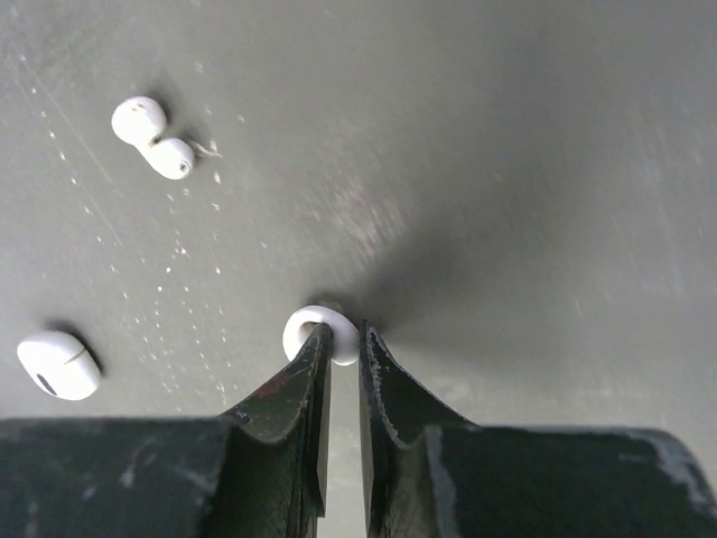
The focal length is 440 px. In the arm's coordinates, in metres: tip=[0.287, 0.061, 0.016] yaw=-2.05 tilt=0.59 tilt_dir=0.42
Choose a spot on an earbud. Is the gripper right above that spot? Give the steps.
Earbud: pixel (138, 118)
Spot straight below the gripper: (355, 323)
Gap right in the picture ~ -0.069 m
Gap up in the picture ~ 0.065 m
Picture right, in the arm's axes = (cos(yaw), sin(yaw)) = (cos(-2.05), sin(-2.05)) = (-0.461, -0.887)
Picture up, in the arm's axes = (-sin(yaw), cos(yaw)) = (0.887, -0.461)
Move = gap right * picture right + gap up * picture up = -0.069 * (-0.461, -0.887) + 0.065 * (0.887, -0.461) = (0.089, 0.031) m
Target = tip + move = (0.287, 0.061) + (0.089, 0.031) = (0.376, 0.092) m
Length of the move = sqrt(0.089**2 + 0.031**2) = 0.094 m
Lined up (within 0.02 m)? 0.094 >= 0.02, so no
